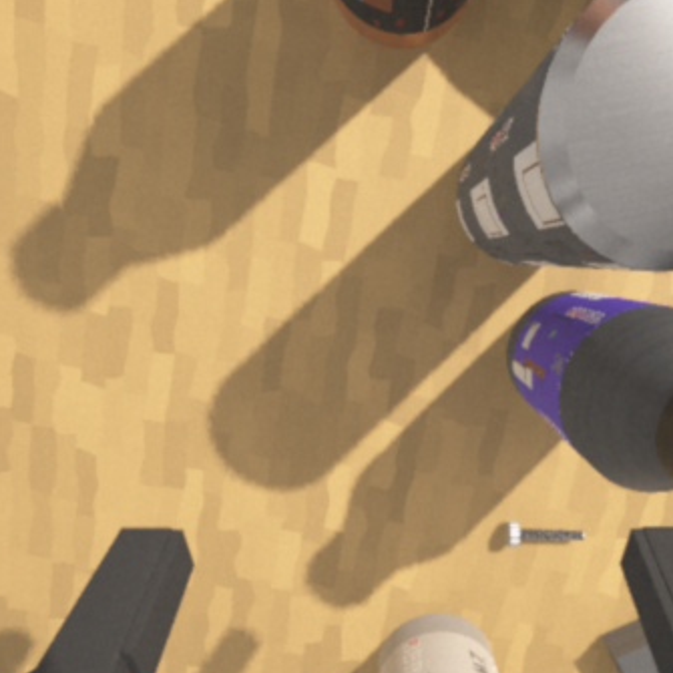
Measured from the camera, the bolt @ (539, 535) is 25 cm away.
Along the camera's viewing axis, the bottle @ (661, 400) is 13 cm out.
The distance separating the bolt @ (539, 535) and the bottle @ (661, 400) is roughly 14 cm.
